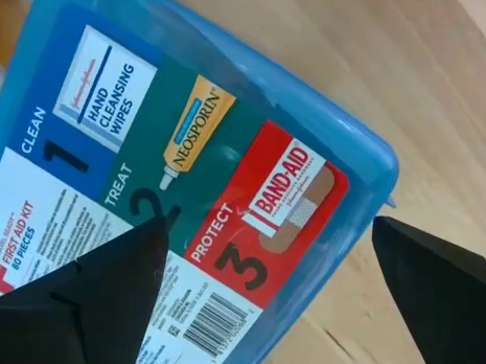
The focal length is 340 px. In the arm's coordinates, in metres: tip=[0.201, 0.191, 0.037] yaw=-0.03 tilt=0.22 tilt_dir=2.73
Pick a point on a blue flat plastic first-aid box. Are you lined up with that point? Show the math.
Blue flat plastic first-aid box: at (177, 189)
Where the gripper would land: (283, 228)
Gap right in the image ≈ -0.037 m
Gap up in the image ≈ 0.012 m
Image right, in the arm's axes = (cos(yaw), sin(yaw)) = (cos(-0.03), sin(-0.03)) = (1.000, -0.030)
Image up, in the arm's axes = (-sin(yaw), cos(yaw)) = (0.030, 1.000)
Move = gap right · image right + gap up · image up = -0.037 · (1.000, -0.030) + 0.012 · (0.030, 1.000) = (-0.037, 0.013) m
Target = tip + move = (0.201, 0.191) + (-0.037, 0.013) = (0.164, 0.204) m
Distance to move = √((-0.037)² + 0.013²) = 0.039 m
Lined up (within 0.02 m)? 0.039 ≥ 0.02, so no
